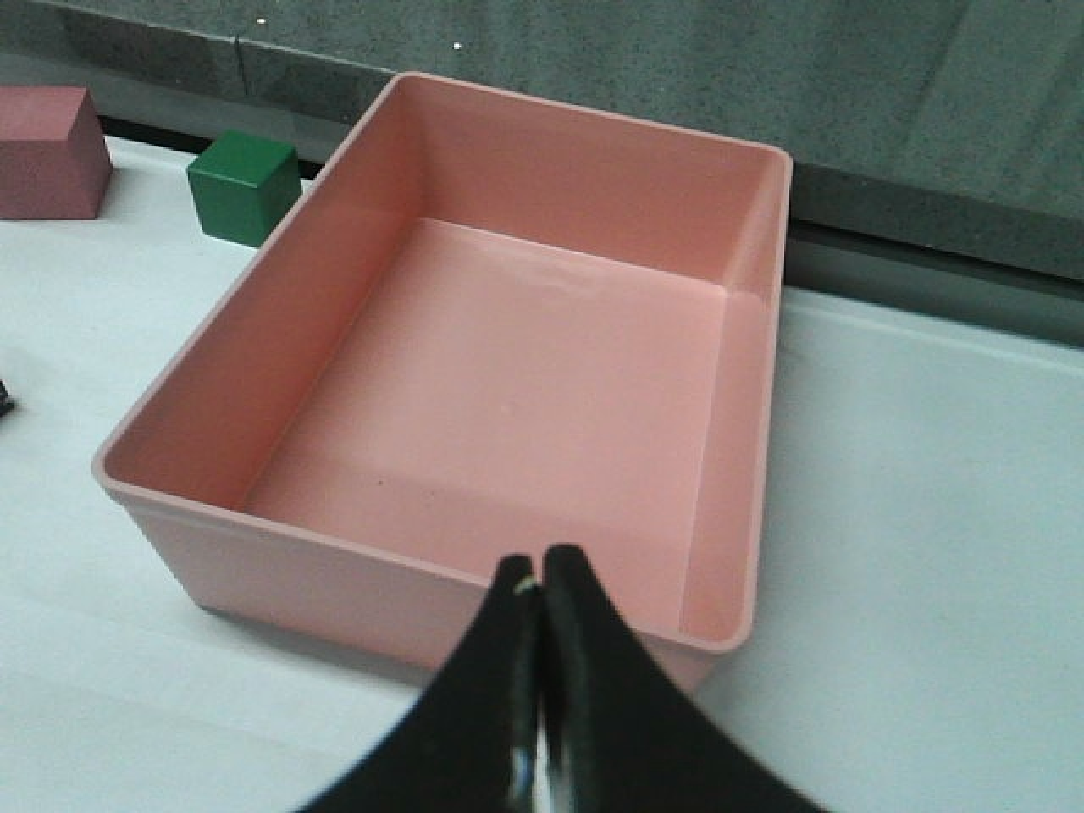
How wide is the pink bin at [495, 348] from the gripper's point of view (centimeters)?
I'd put it at 23.8 centimeters.

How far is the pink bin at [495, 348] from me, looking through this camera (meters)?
I'd say 0.482 meters.

